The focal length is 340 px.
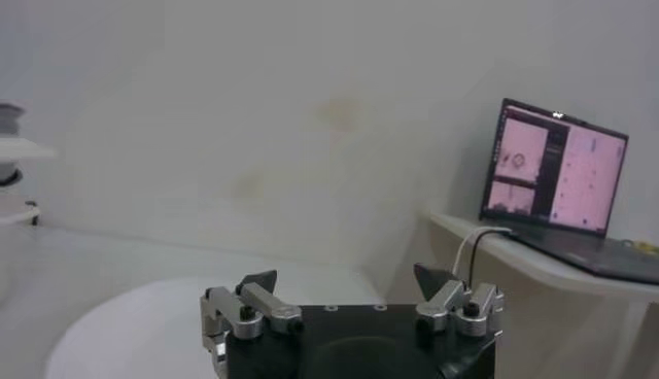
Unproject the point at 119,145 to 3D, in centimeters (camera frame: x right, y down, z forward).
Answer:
(-38.8, -9.2, 61.6)

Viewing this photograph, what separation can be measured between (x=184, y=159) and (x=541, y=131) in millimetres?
725

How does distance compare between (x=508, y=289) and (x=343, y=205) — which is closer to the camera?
(x=343, y=205)

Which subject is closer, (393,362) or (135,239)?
(393,362)

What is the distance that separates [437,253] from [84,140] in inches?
29.58

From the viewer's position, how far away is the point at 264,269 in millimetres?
633

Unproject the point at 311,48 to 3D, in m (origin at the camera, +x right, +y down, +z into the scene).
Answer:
(-0.040, -0.287, 0.661)

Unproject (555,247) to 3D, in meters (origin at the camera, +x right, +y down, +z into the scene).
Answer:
(0.363, 0.084, 0.546)

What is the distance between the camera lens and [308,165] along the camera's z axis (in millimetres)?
696

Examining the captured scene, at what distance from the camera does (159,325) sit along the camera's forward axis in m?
0.396

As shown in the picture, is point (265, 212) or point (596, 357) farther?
point (596, 357)

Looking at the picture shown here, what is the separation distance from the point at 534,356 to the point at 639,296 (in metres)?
0.505

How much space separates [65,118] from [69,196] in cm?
13.8

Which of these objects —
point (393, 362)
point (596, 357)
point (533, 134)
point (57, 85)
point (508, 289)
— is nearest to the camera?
point (393, 362)

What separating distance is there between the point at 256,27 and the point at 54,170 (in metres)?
0.448

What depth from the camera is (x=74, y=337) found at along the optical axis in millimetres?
327

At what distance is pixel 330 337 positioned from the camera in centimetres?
14.3

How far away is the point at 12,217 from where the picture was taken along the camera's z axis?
0.315 m

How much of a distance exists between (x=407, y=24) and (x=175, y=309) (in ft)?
2.183

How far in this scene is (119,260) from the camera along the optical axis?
0.546 metres

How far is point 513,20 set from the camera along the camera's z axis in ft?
2.432

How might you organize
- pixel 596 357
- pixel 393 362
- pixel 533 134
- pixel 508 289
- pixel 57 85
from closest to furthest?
1. pixel 393 362
2. pixel 57 85
3. pixel 533 134
4. pixel 508 289
5. pixel 596 357

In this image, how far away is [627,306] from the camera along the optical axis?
90.3cm
